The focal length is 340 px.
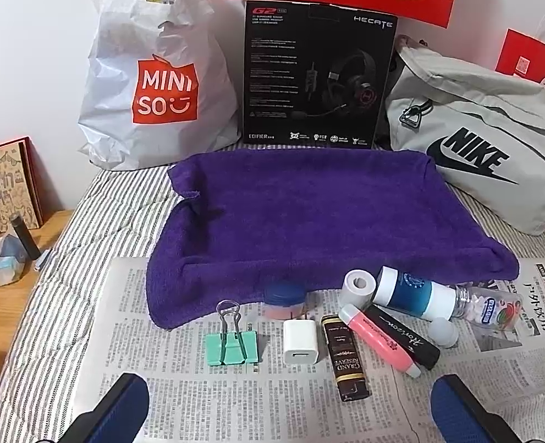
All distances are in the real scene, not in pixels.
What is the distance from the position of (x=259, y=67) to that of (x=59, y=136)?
1.509ft

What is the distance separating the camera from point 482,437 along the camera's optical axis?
0.200ft

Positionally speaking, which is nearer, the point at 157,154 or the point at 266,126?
the point at 157,154

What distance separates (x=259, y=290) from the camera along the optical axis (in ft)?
0.989

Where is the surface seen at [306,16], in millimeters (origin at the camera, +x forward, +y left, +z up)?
(403, -41, 285)

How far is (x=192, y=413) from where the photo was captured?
21.8 cm

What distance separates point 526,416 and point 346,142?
45.9 centimetres

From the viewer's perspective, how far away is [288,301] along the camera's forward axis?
0.272 m

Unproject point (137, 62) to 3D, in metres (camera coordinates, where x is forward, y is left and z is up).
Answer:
(0.381, 0.174, 0.213)

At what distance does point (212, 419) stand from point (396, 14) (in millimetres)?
518

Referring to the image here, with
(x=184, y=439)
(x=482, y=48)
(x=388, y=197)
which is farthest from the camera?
(x=482, y=48)

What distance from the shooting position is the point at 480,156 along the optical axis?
1.343 feet

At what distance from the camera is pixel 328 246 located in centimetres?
35.6

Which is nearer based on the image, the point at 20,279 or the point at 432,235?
the point at 432,235

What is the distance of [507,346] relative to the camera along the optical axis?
26.0cm

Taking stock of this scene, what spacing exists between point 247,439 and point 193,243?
0.623 feet

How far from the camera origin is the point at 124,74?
391 millimetres
